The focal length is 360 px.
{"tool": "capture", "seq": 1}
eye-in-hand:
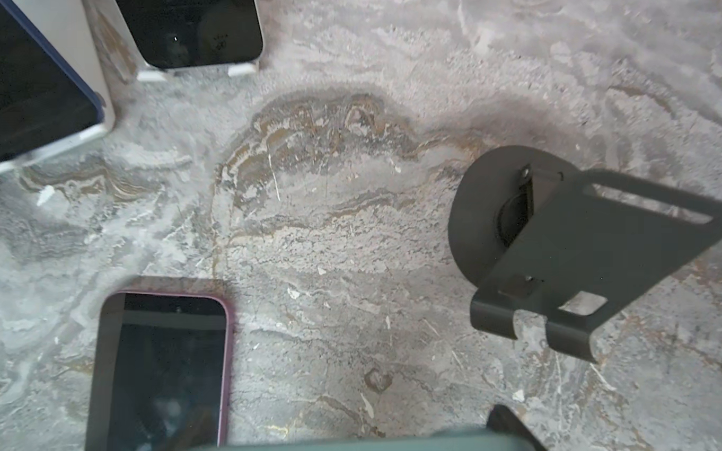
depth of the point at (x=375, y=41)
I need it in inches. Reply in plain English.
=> That's 8.5 inches.
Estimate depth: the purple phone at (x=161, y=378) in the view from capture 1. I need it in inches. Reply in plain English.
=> 7.2 inches, roughly.
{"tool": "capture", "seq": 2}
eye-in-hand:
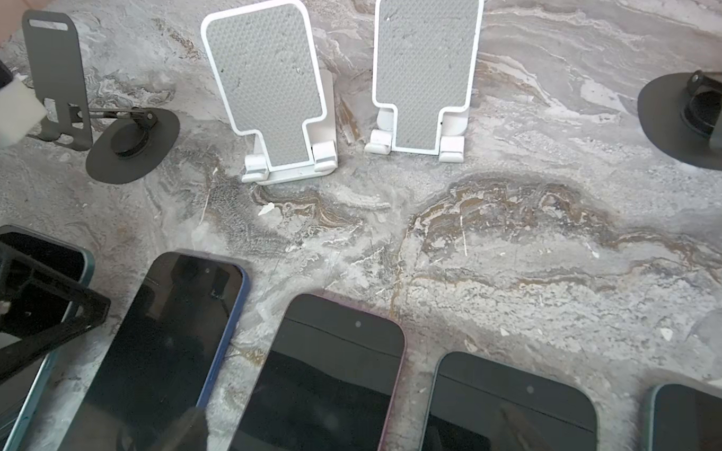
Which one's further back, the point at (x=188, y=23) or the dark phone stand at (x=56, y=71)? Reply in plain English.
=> The point at (x=188, y=23).
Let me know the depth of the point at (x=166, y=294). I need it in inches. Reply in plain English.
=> Around 8.8 inches.
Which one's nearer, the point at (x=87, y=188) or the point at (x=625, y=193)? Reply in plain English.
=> The point at (x=625, y=193) is closer.
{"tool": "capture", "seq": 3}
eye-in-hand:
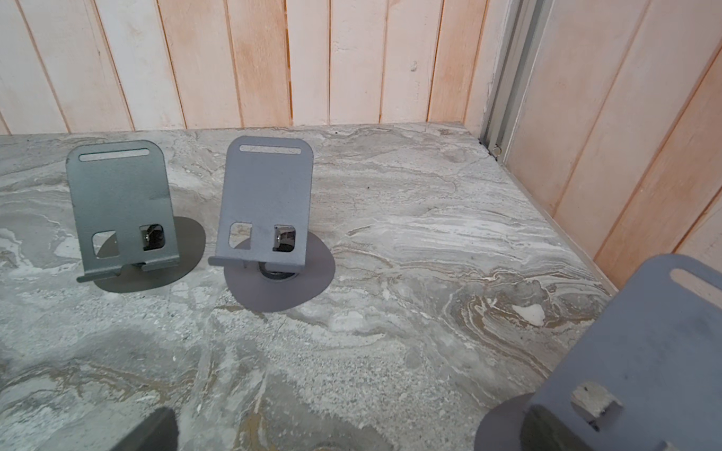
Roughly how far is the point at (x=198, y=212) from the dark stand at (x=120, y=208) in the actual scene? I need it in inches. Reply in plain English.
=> Just about 3.7 inches.
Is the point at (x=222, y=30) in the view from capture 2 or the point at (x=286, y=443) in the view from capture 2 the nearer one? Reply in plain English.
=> the point at (x=286, y=443) in the view from capture 2
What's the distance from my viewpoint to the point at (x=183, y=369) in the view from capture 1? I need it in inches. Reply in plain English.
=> Estimated at 7.2 inches.
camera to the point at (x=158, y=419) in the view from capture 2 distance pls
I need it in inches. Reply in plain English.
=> Close to 7.4 inches.
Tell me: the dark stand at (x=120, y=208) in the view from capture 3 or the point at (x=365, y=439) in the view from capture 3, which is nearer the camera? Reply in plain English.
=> The closer one is the point at (x=365, y=439) in the view from capture 3.
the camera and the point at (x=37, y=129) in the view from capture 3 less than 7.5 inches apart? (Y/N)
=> N
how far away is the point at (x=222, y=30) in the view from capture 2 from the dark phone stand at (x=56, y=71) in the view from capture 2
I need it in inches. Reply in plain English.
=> roughly 5.3 inches
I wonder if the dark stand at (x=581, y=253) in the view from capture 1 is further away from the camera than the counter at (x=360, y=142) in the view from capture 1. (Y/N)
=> N
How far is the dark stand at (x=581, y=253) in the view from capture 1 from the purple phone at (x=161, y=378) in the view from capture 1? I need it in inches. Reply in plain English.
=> It's about 8.0 inches.
